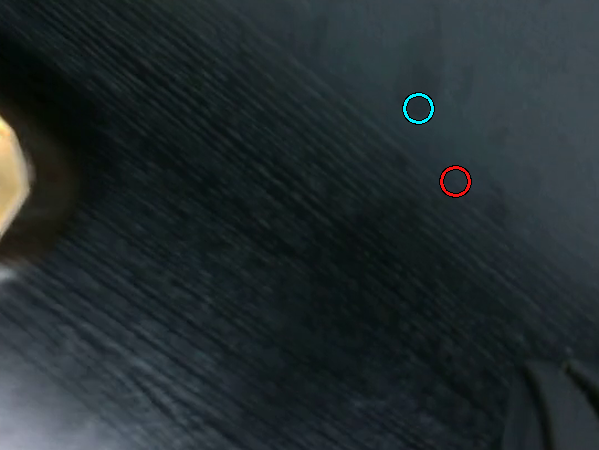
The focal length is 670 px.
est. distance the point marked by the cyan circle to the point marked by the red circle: 4.7 centimeters
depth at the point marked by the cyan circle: 38.5 centimeters
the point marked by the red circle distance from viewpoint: 38.4 centimeters
